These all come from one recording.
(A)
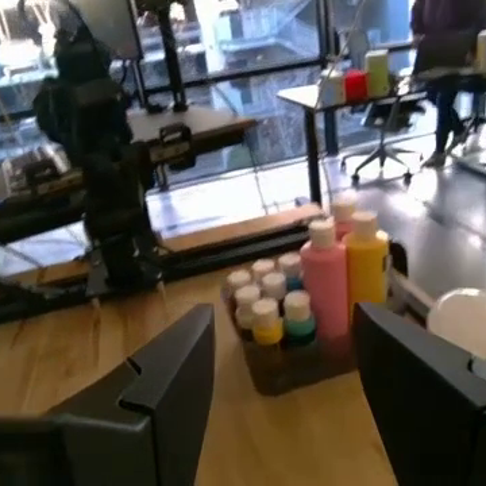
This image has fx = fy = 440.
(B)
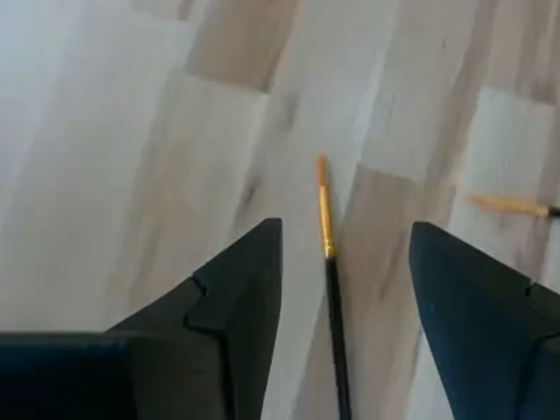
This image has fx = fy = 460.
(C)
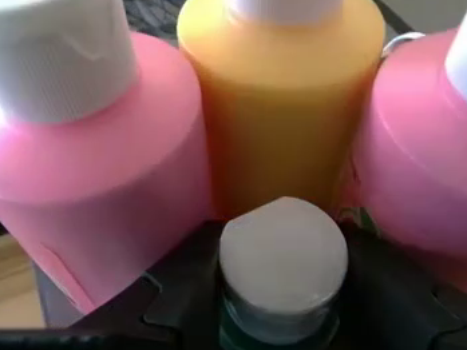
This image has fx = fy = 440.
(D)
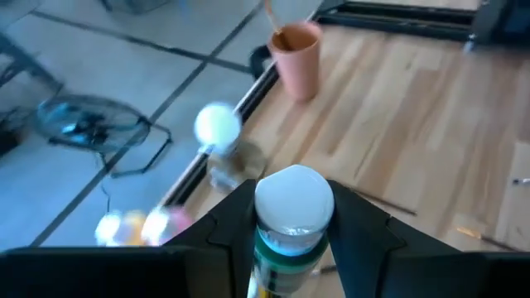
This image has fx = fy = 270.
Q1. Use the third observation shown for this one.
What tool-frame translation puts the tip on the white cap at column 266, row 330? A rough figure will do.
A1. left 0 inches; down 0 inches; back 1 inch

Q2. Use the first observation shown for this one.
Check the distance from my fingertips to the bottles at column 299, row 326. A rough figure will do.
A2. 14 inches

